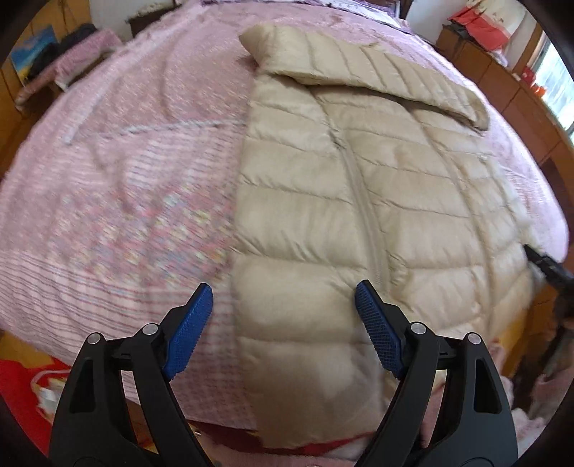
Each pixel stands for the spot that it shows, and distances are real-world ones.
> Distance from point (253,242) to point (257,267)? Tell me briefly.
~1.6 centimetres
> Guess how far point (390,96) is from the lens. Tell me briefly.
Depth: 21.7 centimetres.
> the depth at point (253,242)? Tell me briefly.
Somewhere near 13.3 centimetres.
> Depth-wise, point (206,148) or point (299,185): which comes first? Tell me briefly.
Point (299,185) is closer to the camera.
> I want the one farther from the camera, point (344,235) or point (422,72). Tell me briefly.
Point (422,72) is further.
